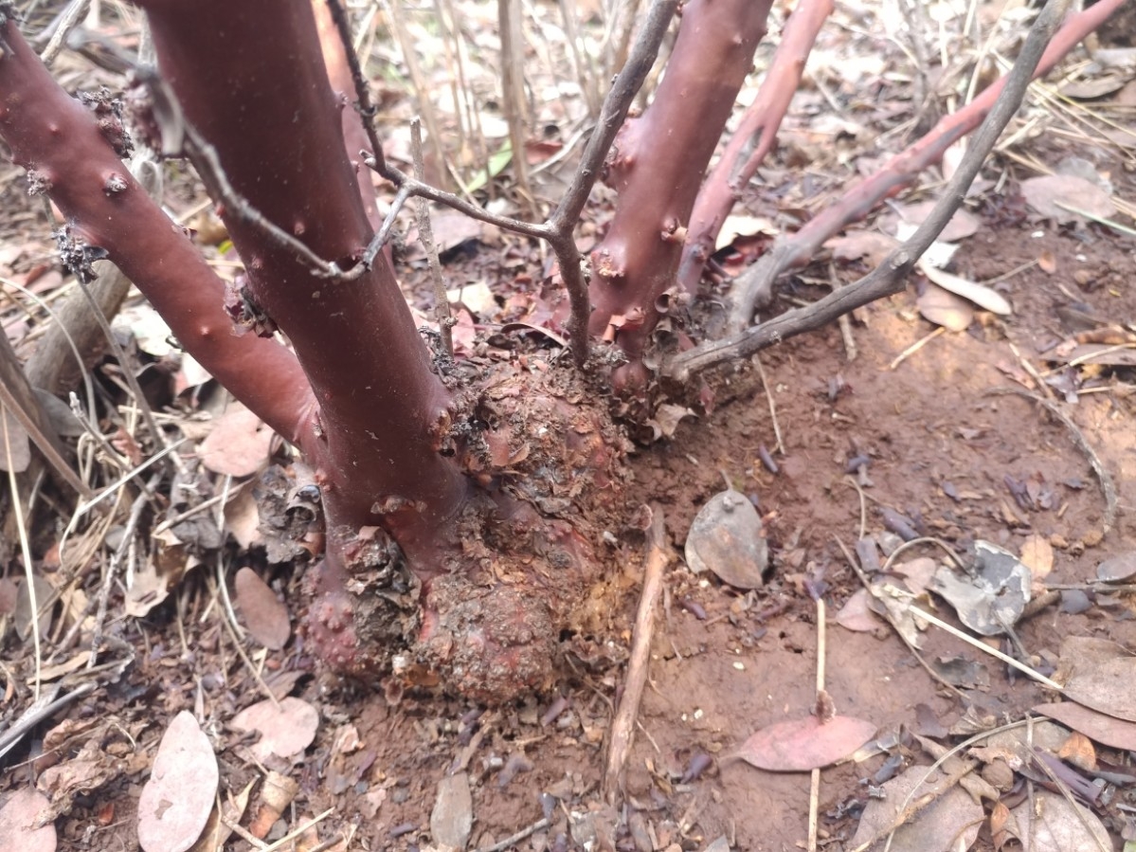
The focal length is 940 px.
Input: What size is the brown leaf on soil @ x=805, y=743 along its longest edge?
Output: 4.2 cm.
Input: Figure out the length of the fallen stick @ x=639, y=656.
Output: 9.4 cm.
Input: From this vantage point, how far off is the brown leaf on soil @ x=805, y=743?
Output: 28.3 cm.
